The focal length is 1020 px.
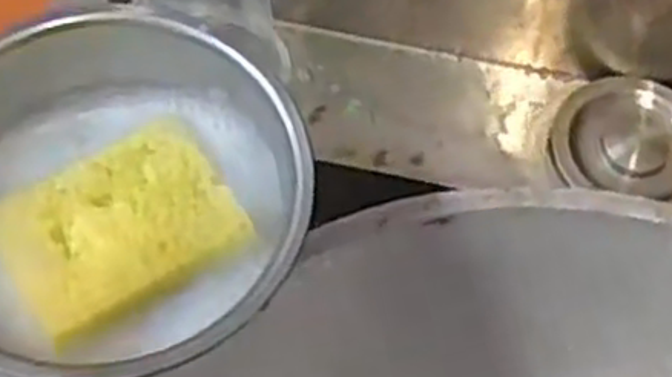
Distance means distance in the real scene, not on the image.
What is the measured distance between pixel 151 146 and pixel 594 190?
0.741 ft

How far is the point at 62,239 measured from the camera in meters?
0.464

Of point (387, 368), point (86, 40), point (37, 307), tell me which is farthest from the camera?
point (387, 368)

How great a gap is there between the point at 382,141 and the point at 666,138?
0.499ft

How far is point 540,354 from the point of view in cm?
56.5

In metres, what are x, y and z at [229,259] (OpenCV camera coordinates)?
(-0.047, 0.032, 0.457)

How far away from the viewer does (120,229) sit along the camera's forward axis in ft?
1.521

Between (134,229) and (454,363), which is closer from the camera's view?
(134,229)

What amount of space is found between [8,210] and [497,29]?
28.7 centimetres

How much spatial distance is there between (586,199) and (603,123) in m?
0.048

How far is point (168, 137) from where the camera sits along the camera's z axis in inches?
19.70

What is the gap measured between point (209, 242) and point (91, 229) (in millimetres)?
54

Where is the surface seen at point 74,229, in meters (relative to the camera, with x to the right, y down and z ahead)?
(-0.118, 0.018, 0.466)

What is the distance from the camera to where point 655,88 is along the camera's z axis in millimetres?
543

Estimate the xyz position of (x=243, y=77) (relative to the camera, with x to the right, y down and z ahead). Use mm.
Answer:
(-44, -53, 486)

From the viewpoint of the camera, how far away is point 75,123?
51.4cm

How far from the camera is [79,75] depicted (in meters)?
0.506

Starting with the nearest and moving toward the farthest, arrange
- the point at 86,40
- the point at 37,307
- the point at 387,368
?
the point at 37,307, the point at 86,40, the point at 387,368

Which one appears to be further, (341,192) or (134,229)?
(341,192)

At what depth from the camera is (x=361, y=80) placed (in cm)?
57.3

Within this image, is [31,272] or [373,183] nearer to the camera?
[31,272]

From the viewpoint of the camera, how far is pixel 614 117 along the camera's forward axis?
0.543 meters

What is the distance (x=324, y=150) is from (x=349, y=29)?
0.084 m
